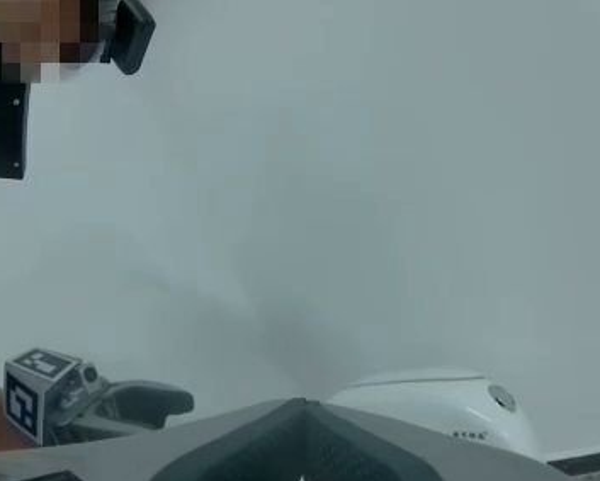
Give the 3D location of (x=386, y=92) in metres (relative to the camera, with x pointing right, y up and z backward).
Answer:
(0.204, 0.359, -0.564)

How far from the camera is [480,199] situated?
0.49m

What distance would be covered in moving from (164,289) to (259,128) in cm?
60.8

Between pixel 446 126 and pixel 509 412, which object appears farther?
pixel 446 126

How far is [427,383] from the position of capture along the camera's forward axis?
0.37m

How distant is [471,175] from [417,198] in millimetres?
132

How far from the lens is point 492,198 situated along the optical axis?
0.48 m

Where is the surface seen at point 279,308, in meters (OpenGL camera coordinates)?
(-0.073, -0.239, -0.880)

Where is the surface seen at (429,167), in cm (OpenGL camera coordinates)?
(29.2, 17.2, -54.5)

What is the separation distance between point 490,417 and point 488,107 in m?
0.59

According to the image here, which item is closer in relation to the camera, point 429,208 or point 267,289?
point 429,208

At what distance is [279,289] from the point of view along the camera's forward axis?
0.86 meters

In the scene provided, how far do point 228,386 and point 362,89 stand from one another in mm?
990

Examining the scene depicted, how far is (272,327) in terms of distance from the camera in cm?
90.8

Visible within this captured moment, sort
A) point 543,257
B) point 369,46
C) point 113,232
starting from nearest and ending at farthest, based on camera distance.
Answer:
point 543,257 < point 369,46 < point 113,232

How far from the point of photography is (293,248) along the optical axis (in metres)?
0.79

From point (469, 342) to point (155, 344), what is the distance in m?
0.90

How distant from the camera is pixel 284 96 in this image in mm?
723

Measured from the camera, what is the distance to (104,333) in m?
0.60

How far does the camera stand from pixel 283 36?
68.7 cm

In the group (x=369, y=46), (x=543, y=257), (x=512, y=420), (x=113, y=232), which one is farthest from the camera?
(x=113, y=232)

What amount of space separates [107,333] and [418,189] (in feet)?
2.99

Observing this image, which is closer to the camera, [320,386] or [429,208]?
[429,208]
